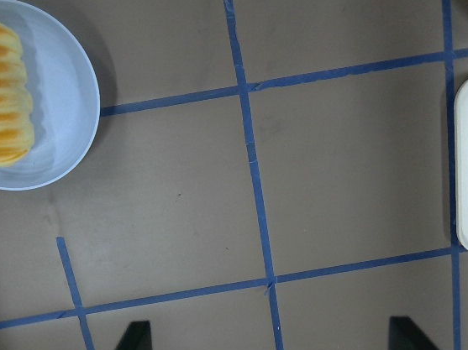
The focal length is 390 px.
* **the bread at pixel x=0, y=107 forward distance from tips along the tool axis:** 247 millimeters
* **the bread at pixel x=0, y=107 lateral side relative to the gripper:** left
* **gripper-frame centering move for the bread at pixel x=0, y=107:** 256 millimeters left, 118 millimeters up
